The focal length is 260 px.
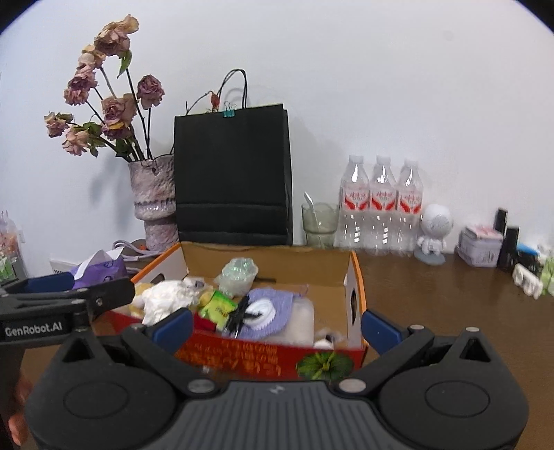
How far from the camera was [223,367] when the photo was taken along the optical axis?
0.263 m

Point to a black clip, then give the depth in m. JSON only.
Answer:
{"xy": [239, 313], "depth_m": 0.311}

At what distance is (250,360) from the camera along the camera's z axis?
0.811ft

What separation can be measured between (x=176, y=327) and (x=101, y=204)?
85.3 centimetres

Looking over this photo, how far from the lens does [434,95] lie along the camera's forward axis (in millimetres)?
429

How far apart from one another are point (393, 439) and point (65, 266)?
133.4cm

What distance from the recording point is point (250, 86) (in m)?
0.510

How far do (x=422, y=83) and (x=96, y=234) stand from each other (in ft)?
3.629

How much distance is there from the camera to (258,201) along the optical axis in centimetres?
50.0

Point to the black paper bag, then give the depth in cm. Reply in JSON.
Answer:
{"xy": [232, 173], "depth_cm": 49.4}

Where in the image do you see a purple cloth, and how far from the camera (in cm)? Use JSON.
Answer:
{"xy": [276, 303], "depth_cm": 32.1}

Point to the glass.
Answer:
[320,225]

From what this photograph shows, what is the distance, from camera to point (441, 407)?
0.041m

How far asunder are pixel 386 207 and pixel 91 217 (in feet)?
3.098

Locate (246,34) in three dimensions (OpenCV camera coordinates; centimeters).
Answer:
(-7.7, -51.3, 45.2)

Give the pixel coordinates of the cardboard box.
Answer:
[353,298]

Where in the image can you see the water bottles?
(381, 208)

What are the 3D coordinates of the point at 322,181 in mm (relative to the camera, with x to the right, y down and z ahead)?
(103, -156, 573)

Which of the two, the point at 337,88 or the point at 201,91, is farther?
the point at 201,91

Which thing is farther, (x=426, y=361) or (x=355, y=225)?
(x=355, y=225)

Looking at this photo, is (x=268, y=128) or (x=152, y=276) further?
(x=268, y=128)

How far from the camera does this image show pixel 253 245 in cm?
53.7

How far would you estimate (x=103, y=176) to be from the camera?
684mm
